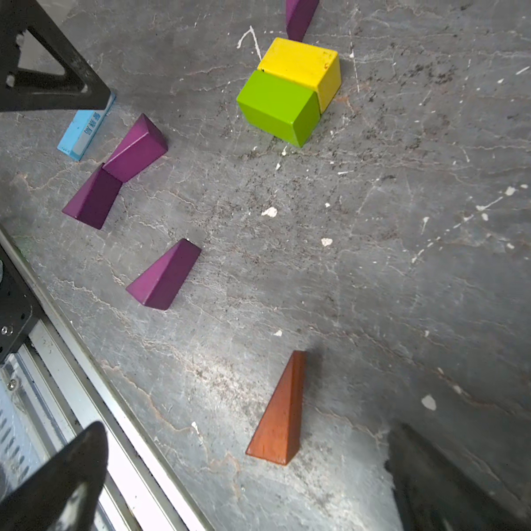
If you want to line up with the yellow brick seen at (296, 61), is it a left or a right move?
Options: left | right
right
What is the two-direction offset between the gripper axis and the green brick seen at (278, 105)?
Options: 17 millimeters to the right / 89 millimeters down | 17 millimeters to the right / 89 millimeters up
17 millimeters to the right / 89 millimeters up
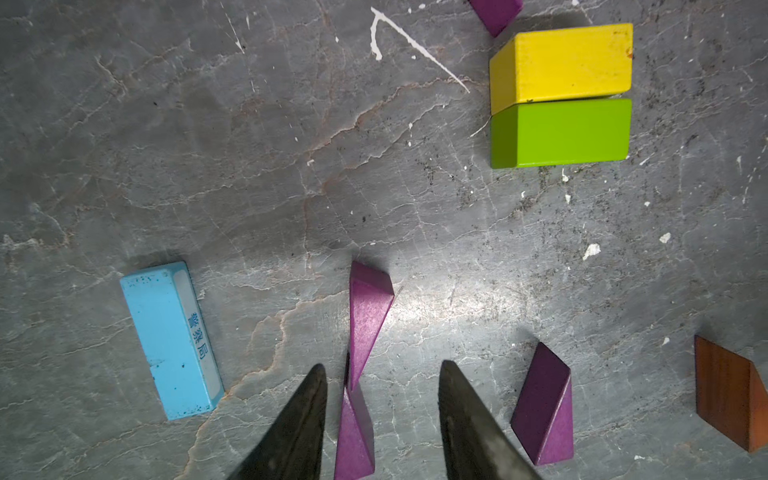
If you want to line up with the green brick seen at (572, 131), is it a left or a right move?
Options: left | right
right
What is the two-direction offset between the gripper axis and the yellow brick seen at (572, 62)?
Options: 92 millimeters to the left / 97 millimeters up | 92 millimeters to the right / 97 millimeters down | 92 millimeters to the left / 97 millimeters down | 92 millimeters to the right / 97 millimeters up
92 millimeters to the right / 97 millimeters up
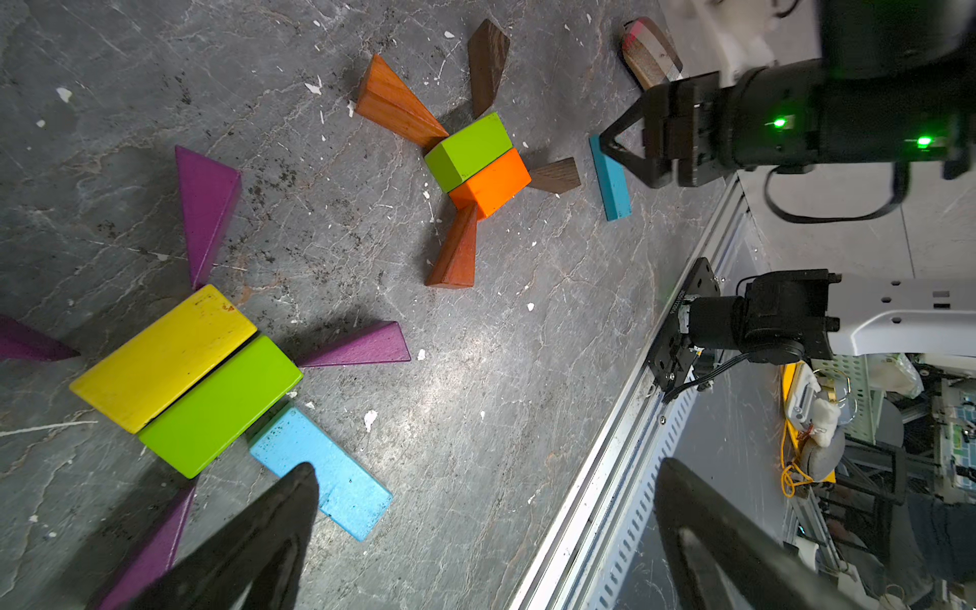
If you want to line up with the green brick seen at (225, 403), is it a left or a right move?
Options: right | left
left
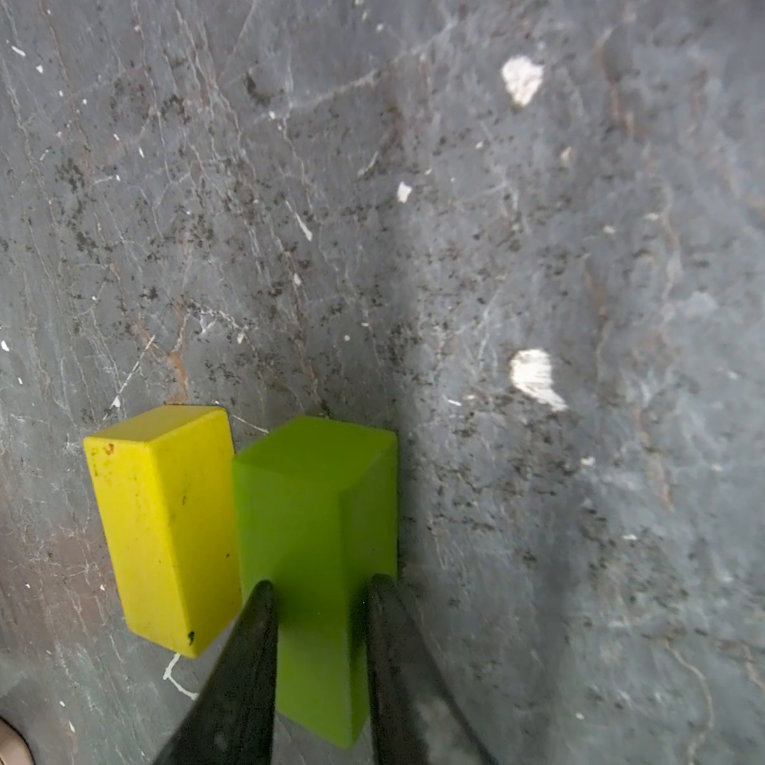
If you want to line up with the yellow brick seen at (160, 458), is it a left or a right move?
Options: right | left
left
